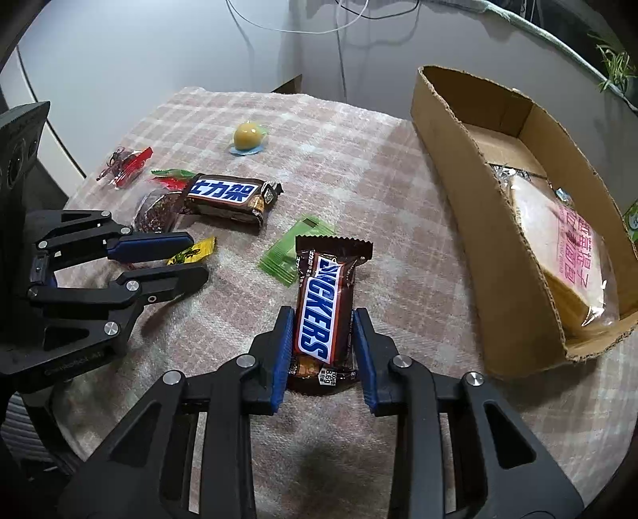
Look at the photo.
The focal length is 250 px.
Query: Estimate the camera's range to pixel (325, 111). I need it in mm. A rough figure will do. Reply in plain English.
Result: Maybe 224 millimeters.
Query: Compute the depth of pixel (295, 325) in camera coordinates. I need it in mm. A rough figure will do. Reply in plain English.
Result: Pixel (295, 325) sits about 106 millimeters away.
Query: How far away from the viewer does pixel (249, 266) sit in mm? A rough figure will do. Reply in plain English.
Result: Somewhere near 142 millimeters.
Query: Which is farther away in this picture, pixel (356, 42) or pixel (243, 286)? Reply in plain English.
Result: Looks like pixel (356, 42).
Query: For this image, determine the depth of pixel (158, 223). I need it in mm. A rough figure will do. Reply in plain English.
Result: Close to 147 millimeters.
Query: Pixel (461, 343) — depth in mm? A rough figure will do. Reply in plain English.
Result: It's roughly 113 millimeters from the lens.
